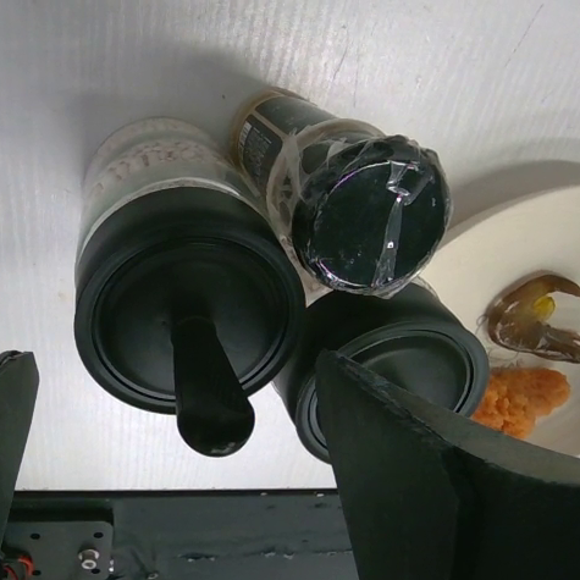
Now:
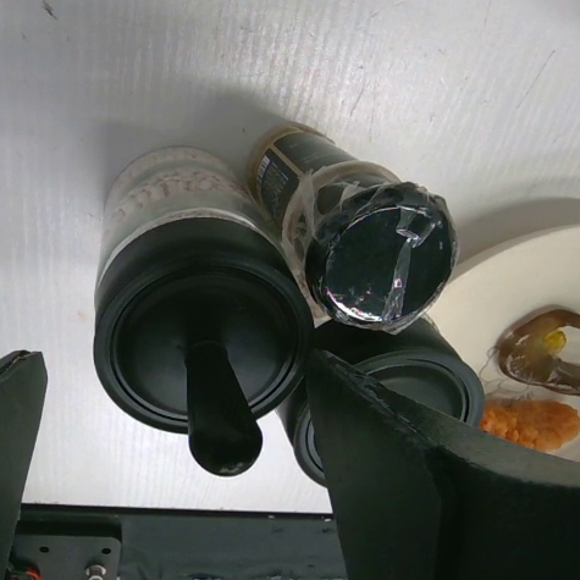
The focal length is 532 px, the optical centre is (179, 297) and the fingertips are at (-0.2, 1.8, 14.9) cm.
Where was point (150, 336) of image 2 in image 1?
[134, 314]
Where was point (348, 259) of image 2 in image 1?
[337, 219]
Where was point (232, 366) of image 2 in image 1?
[221, 342]
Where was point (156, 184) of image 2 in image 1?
[136, 156]
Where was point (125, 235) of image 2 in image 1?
[104, 208]
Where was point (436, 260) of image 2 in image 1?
[429, 218]
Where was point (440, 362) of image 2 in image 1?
[441, 330]
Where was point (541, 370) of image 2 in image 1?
[531, 337]
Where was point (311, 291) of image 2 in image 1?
[299, 256]
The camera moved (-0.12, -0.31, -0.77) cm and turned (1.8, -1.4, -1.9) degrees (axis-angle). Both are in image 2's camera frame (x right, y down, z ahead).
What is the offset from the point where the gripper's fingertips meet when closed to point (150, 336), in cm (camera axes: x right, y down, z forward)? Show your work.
In image 1: (134, 314)
Lens distortion: small
Without the rotation = (134, 314) rotated by (-1.8, 1.4, 1.9) degrees = (146, 329)
Disparity in y = 329 - 336 = -7 px, too small to triangulate
Depth ~ 13.9 cm
Right of the camera = (x - centre x) * depth / focal length = (150 - 179) * 13.9 / 532 = -0.8 cm
Down from the camera = (y - centre y) * depth / focal length = (336 - 297) * 13.9 / 532 = 1.0 cm
Offset = (right, down, depth) - fingertips = (-0.8, 1.0, 13.9) - (-0.2, 1.8, 14.9) = (-0.6, -0.8, -1.0) cm
If I closed now, would that point be between the fingertips? maybe
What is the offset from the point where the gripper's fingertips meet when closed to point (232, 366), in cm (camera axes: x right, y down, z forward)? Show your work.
In image 1: (221, 342)
Lens distortion: small
Without the rotation = (221, 342) rotated by (-1.8, 1.4, 1.9) degrees = (232, 361)
Disparity in y = 361 - 366 = -5 px, too small to triangulate
Depth ~ 13.6 cm
Right of the camera = (x - centre x) * depth / focal length = (232 - 179) * 13.6 / 532 = 1.4 cm
Down from the camera = (y - centre y) * depth / focal length = (366 - 297) * 13.6 / 532 = 1.8 cm
Offset = (right, down, depth) - fingertips = (1.4, 1.8, 13.6) - (-0.2, 1.8, 14.9) = (1.6, 0.0, -1.3) cm
If I closed now, would that point be between the fingertips? maybe
